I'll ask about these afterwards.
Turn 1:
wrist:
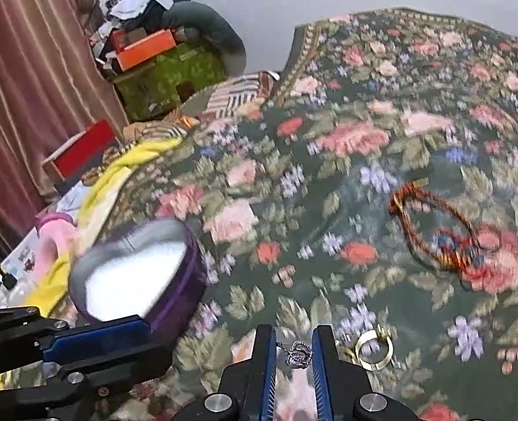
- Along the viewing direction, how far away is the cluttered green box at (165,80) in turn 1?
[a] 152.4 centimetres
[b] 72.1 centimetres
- a
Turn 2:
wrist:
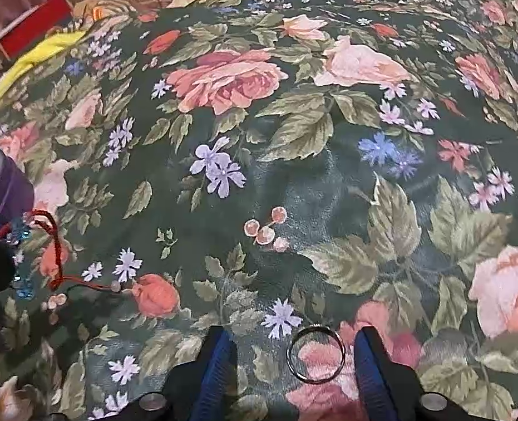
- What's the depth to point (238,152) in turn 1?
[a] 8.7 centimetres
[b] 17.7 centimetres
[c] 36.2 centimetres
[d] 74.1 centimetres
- c
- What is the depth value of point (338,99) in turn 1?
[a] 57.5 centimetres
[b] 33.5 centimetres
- a
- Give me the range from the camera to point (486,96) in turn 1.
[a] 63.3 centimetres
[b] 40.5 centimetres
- b
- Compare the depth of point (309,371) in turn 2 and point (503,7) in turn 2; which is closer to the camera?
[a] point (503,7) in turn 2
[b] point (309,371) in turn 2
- b
